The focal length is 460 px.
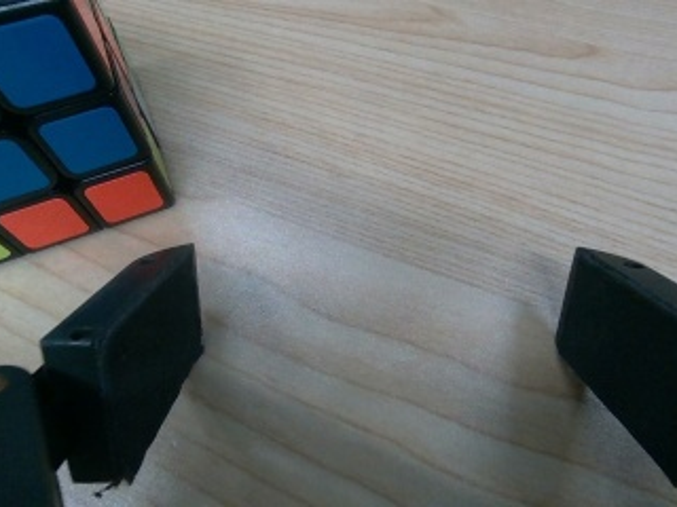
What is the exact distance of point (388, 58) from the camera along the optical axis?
0.143 meters

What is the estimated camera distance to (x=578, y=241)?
0.370 feet

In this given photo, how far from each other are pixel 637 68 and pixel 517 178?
0.062 m

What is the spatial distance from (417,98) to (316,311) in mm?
72

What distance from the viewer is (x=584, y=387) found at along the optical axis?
96 mm

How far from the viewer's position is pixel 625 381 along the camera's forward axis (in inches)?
2.93

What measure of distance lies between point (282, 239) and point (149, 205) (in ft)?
0.111

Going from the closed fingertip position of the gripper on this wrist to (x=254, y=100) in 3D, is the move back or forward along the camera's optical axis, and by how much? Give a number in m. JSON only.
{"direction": "forward", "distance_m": 0.022}

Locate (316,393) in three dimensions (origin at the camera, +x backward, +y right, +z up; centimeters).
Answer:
(-9.5, -0.5, -2.9)

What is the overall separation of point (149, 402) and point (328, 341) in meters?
0.042

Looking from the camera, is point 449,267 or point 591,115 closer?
point 449,267

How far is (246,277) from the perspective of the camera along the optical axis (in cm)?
10.8

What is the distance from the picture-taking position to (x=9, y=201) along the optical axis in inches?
3.71

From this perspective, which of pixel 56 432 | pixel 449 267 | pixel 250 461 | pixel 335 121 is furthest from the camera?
pixel 335 121

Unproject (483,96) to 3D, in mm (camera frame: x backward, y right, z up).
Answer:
(-135, 43, 46)

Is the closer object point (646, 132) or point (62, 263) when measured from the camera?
point (62, 263)

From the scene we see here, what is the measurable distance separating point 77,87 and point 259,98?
0.061 metres

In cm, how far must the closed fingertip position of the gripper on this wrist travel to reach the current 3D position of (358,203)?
2.0

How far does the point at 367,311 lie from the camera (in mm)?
104

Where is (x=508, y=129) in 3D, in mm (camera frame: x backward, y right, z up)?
(-129, 48, 35)

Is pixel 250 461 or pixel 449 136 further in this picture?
pixel 449 136

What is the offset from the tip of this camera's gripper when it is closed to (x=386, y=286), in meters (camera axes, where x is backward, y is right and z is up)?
(0.006, 0.003, -0.001)

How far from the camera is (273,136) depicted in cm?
12.8

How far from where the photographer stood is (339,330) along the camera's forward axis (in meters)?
0.102

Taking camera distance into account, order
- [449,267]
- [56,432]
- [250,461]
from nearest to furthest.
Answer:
1. [56,432]
2. [250,461]
3. [449,267]

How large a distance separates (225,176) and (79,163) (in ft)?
0.119

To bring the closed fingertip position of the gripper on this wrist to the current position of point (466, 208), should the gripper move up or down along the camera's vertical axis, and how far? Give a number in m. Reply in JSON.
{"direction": "up", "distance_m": 0.018}
